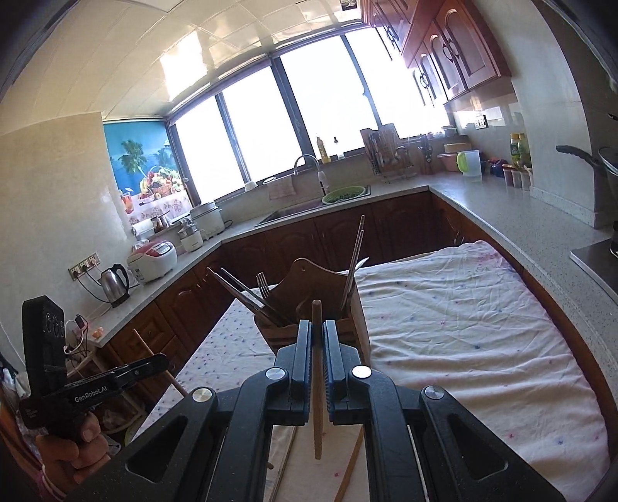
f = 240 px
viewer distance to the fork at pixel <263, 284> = 37 cm
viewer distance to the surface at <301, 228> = 145 cm
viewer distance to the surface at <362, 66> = 146 cm
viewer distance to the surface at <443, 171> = 144 cm
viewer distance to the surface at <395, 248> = 137 cm
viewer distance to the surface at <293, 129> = 185 cm
